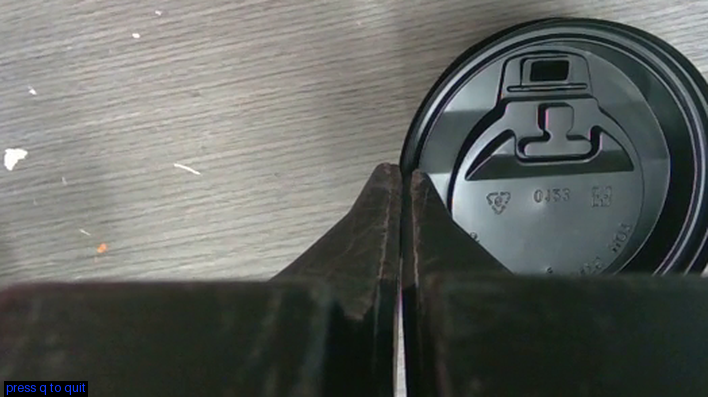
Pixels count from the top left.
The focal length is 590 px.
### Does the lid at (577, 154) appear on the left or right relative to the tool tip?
right

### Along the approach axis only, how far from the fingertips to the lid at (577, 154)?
1.3cm

